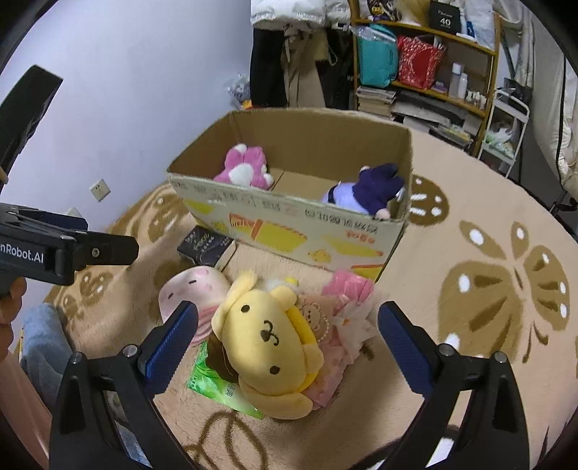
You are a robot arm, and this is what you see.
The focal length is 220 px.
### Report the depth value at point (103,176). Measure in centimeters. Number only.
76.3

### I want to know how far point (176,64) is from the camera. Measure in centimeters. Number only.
72.5

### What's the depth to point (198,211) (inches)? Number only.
10.0

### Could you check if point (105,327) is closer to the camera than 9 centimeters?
No.

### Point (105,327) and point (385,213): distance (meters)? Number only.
0.368

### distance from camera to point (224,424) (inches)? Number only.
5.9

